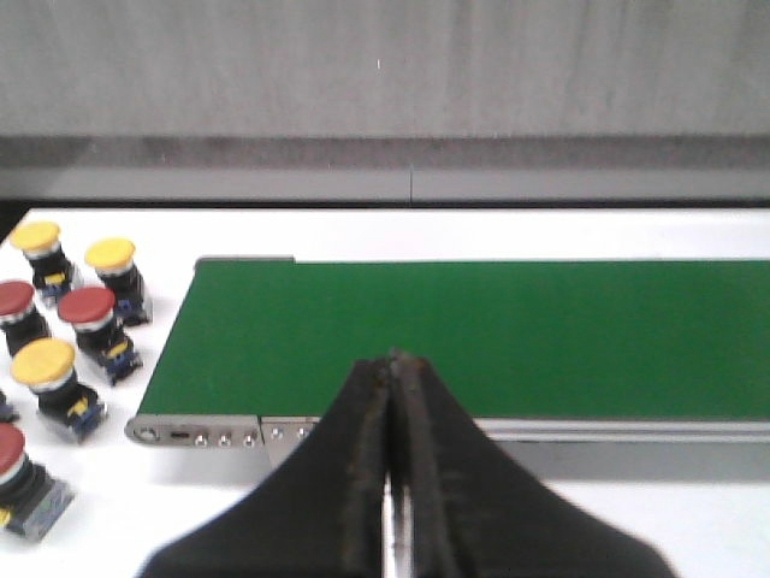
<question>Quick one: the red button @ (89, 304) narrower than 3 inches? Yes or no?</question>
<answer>yes</answer>
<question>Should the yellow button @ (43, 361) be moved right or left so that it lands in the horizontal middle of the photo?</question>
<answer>right</answer>
